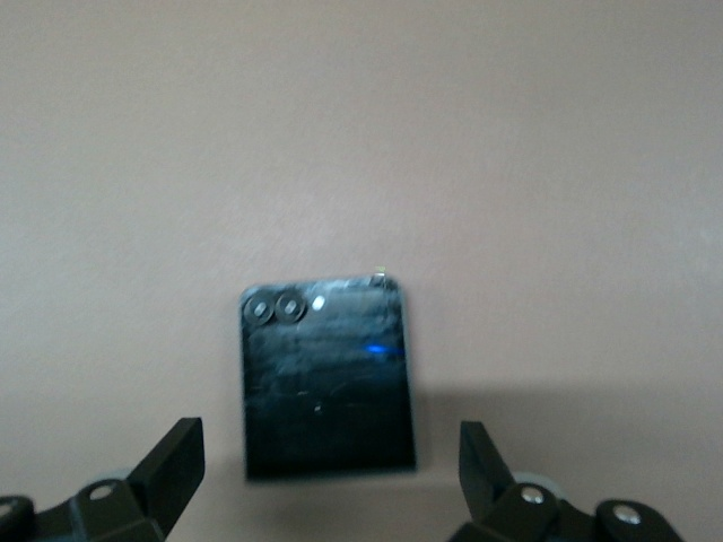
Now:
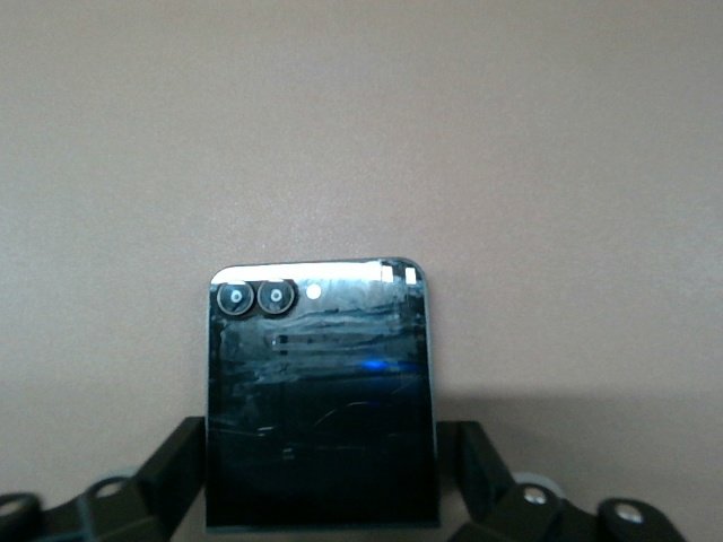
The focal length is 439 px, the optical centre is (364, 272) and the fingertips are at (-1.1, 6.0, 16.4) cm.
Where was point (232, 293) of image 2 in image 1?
[257, 306]
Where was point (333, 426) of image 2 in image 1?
[336, 406]
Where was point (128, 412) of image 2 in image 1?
[177, 399]
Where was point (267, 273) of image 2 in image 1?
[283, 289]
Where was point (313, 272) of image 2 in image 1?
[318, 286]
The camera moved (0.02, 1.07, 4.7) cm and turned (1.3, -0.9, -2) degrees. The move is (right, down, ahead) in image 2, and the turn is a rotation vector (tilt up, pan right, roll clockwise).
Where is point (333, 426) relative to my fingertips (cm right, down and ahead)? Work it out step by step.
Match in image 1: (336, 406)
Lens distortion: small, but the point shifts too little to triangulate reliably
Estimated depth ~ 13.6 cm
Right of the camera = (x - centre x) * depth / focal length = (333 - 364) * 13.6 / 439 = -1.0 cm
Down from the camera = (y - centre y) * depth / focal length = (426 - 272) * 13.6 / 439 = 4.8 cm
Offset = (right, down, depth) - fingertips = (-1.0, 4.8, 13.6) - (-1.1, 6.0, 16.4) = (0.1, -1.2, -2.8) cm
Between the fingers? maybe
